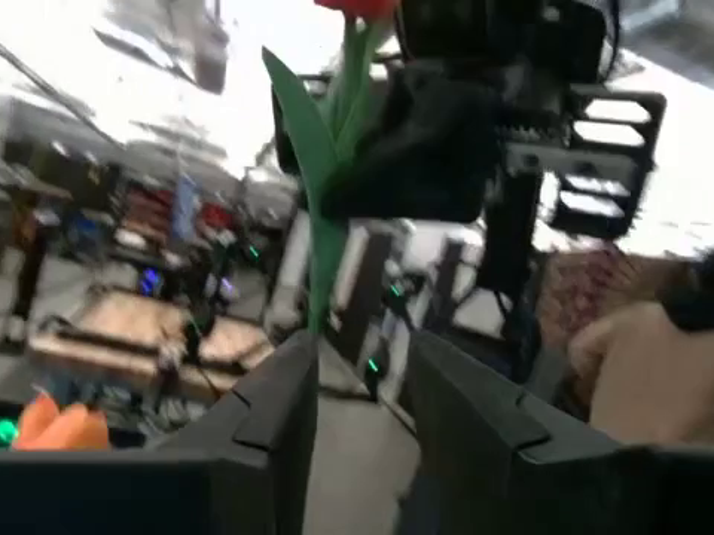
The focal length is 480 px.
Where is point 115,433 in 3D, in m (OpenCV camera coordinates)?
(-1.126, 0.773, 2.152)

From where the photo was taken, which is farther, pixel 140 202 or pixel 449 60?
pixel 140 202

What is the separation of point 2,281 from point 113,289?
11.809 feet

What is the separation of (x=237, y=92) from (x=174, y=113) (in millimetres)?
662

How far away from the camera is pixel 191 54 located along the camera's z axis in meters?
4.484

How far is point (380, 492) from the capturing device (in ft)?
9.403

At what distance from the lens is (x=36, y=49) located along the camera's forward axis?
429.7cm

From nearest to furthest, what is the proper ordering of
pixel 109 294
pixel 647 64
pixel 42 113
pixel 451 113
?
1. pixel 451 113
2. pixel 109 294
3. pixel 647 64
4. pixel 42 113

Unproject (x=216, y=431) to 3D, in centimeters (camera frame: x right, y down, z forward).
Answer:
(-1.8, 2.1, 6.1)

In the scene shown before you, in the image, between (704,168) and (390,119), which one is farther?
(704,168)

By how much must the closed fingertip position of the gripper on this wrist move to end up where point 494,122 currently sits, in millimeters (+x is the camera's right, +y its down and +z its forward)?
(51, -77, 83)

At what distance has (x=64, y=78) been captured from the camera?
441.8 centimetres

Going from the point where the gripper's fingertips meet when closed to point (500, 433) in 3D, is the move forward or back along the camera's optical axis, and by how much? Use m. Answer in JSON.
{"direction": "back", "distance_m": 0.046}

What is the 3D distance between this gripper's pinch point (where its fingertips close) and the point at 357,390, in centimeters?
162.2

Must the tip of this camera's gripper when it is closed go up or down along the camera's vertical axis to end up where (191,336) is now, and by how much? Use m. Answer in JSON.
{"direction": "down", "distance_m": 0.192}

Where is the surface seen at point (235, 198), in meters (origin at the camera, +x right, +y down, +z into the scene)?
(-1.267, -0.719, 4.949)

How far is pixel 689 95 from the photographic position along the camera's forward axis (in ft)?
9.071

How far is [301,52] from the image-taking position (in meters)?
4.122

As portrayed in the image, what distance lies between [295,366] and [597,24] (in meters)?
0.230

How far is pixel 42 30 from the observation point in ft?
13.993

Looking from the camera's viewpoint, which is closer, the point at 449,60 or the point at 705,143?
the point at 449,60

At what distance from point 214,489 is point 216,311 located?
4.987 ft

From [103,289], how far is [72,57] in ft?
11.458

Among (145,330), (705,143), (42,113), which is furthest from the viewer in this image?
(42,113)

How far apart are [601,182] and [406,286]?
1524mm

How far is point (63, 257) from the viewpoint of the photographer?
15.509 feet

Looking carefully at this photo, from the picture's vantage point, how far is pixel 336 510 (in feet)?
8.324
